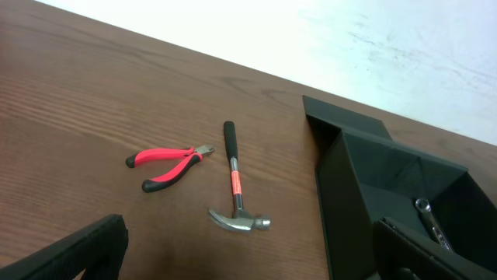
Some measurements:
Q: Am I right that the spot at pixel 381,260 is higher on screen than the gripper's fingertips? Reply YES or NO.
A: NO.
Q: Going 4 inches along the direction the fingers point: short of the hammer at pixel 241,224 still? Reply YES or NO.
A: YES.
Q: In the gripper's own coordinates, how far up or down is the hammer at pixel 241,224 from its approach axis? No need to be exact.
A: Down: 5 inches.
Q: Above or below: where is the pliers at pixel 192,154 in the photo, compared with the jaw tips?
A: Above.
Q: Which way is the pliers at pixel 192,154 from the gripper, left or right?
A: Left.
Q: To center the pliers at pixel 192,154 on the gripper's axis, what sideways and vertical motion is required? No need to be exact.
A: Left: 3 inches, down: 3 inches.
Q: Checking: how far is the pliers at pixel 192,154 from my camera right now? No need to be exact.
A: About 12 inches.
